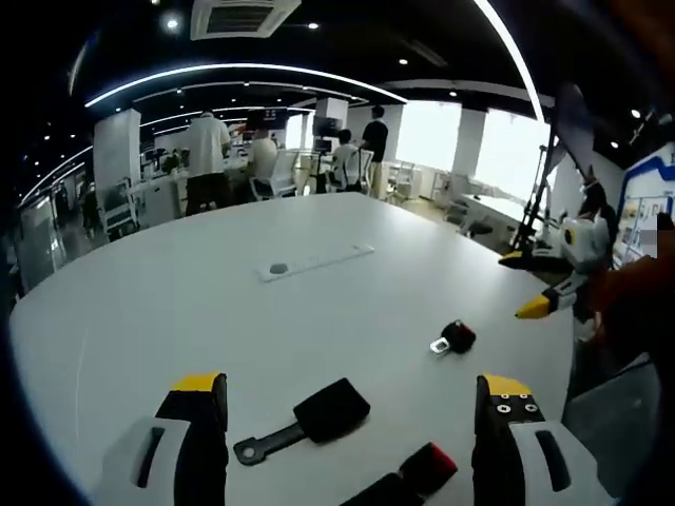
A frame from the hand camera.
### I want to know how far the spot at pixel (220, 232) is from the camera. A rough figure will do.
627 mm

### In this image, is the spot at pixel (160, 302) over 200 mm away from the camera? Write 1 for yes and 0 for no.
1

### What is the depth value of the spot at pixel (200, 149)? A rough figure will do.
1815 mm

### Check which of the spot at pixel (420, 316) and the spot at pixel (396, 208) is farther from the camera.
The spot at pixel (396, 208)

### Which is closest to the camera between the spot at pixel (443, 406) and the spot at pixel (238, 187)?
The spot at pixel (443, 406)

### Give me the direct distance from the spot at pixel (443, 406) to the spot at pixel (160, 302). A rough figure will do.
525 mm

